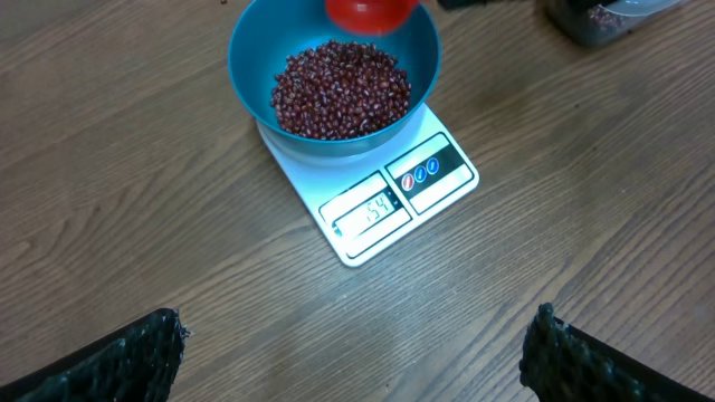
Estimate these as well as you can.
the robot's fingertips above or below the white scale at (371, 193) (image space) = below
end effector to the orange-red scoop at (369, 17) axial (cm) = 28.4
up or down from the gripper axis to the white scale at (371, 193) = down
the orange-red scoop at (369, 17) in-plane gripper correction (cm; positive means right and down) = [0.9, -7.8]
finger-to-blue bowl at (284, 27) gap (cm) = 30.7
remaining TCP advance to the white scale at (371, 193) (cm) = 23.2
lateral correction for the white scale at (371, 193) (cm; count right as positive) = 1.2
